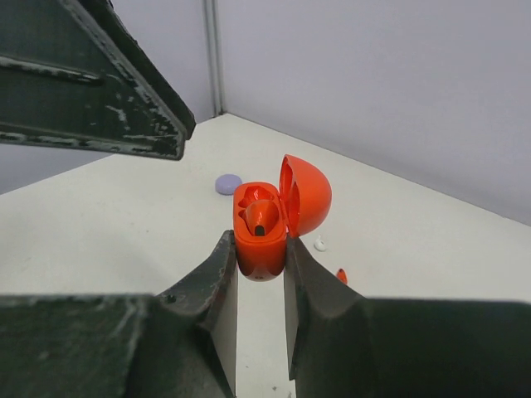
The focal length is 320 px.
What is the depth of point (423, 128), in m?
0.587
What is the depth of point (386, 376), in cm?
3.6
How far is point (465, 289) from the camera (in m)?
0.413
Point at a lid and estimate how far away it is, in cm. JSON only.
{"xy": [304, 188], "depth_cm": 12.1}
